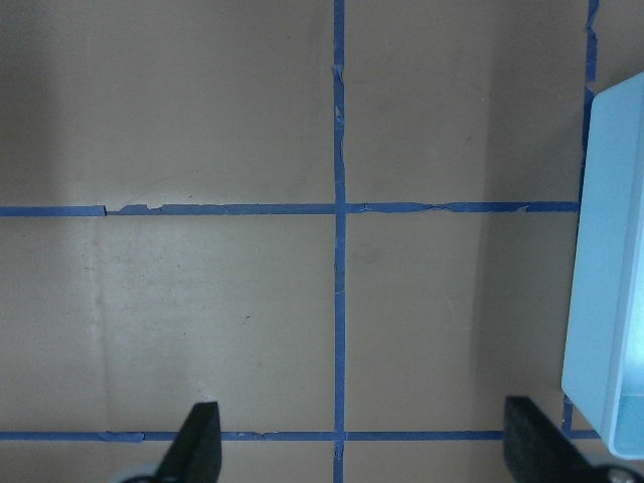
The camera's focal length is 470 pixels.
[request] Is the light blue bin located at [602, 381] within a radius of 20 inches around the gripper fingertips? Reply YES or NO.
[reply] YES
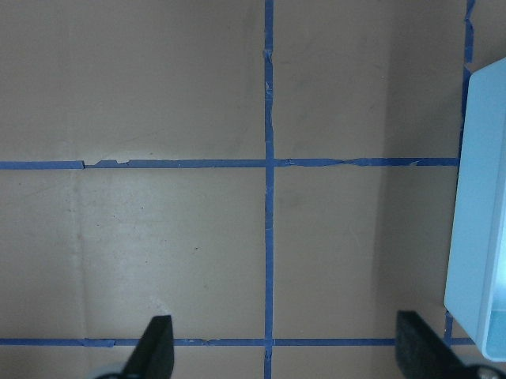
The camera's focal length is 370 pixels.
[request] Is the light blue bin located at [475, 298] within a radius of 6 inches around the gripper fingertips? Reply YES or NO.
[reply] NO
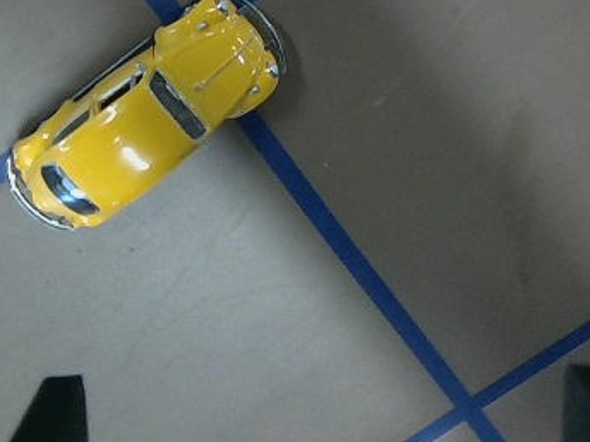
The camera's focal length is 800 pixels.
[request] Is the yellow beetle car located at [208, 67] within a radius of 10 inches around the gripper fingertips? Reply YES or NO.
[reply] YES
